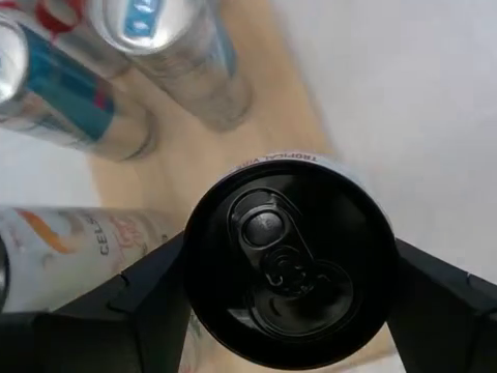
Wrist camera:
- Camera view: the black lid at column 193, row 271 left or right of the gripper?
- Left.
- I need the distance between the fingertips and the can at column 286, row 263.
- 20 millimetres.
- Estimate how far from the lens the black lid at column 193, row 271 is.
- 93 millimetres.
